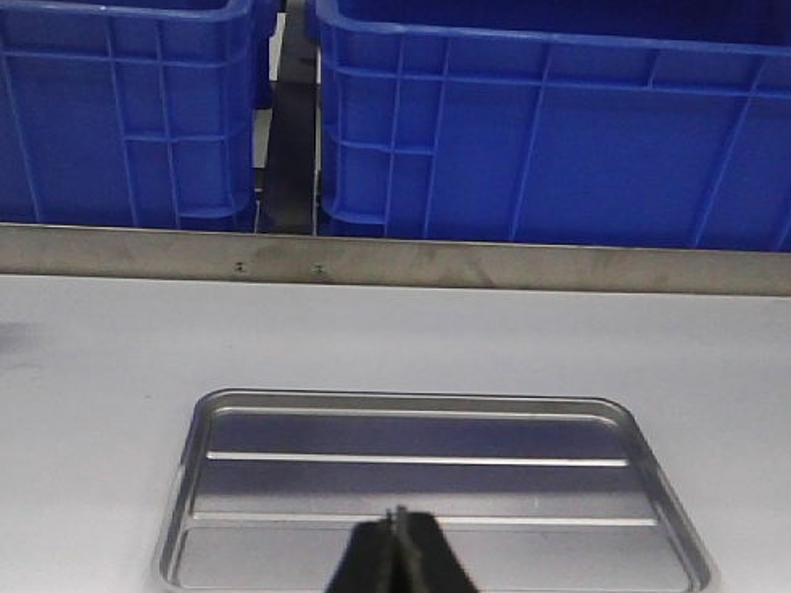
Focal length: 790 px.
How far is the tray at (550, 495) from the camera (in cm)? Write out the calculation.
Real size ~ 23.9 cm
Opposite edges: (173, 496), (676, 499)
Size in the image = sqrt((676 - 173)**2 + (499 - 496)**2) = 503 px
Distance from the camera = focal length * real size / size in the image = 790 * 23.9 / 503 = 37.5 cm
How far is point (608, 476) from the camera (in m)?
0.404
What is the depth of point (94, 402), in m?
0.437
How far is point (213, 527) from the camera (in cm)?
35.5
